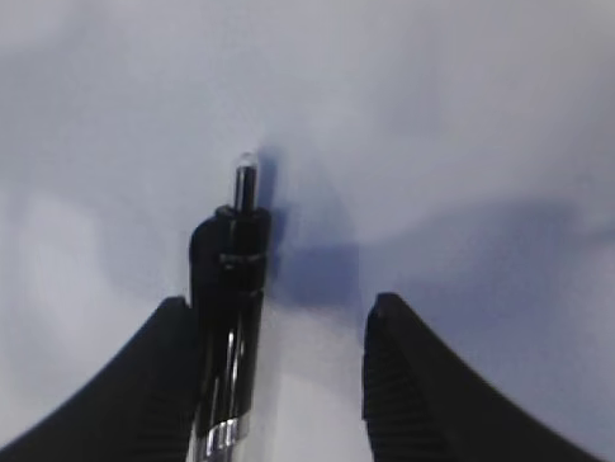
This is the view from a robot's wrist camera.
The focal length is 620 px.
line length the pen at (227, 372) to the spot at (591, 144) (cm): 8
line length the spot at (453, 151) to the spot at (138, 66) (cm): 7
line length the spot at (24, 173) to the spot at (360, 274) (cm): 8
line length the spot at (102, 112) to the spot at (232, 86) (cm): 3
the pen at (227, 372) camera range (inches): 5
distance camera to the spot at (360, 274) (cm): 13
